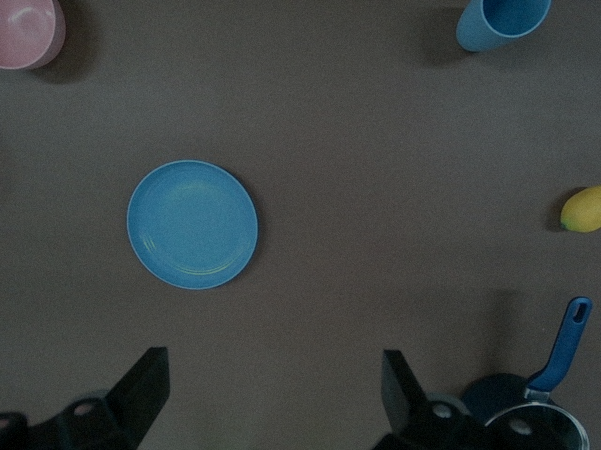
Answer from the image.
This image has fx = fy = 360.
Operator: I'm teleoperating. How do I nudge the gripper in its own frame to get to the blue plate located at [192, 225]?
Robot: left: 157 mm, up: 15 mm and forward: 404 mm
